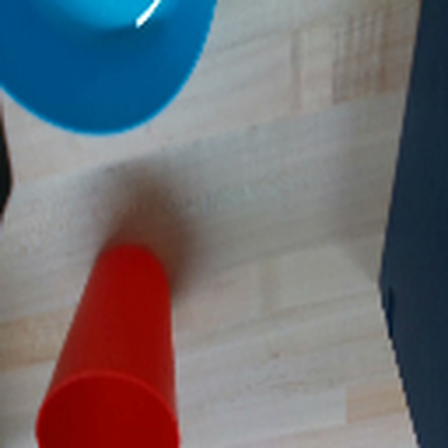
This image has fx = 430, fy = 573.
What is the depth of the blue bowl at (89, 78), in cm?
18.5
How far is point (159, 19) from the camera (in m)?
0.198
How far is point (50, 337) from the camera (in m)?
0.283
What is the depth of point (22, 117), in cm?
22.1
